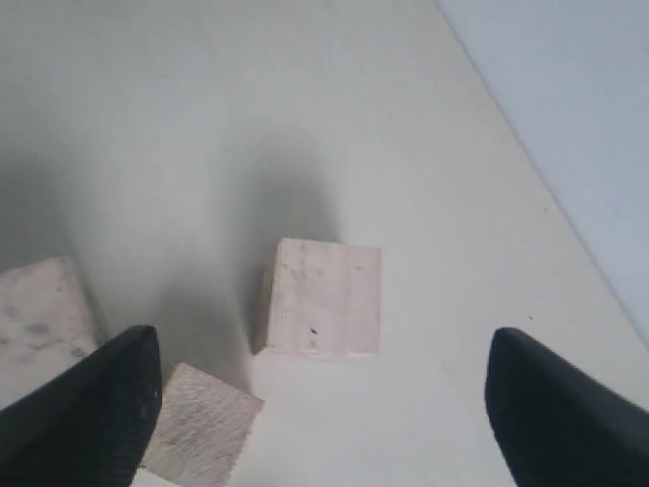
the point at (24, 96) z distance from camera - 13.0 in
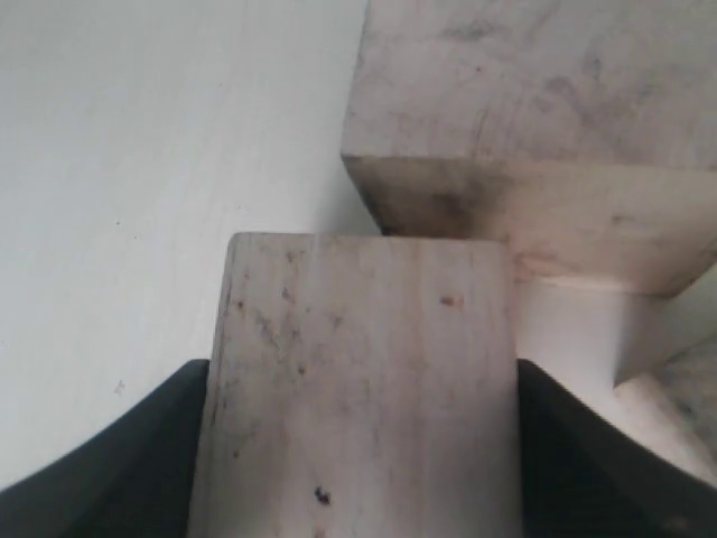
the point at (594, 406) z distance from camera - 6.0 in
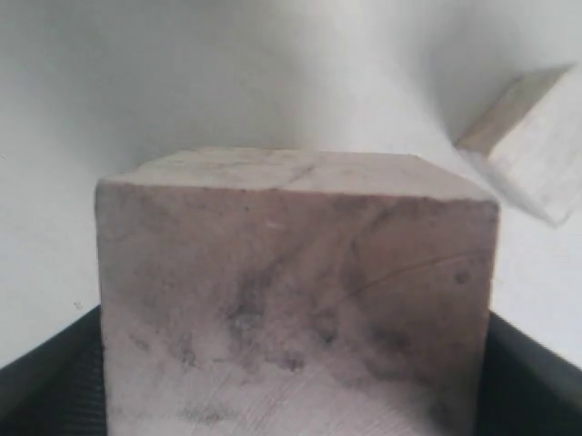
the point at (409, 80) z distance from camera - 7.8 in
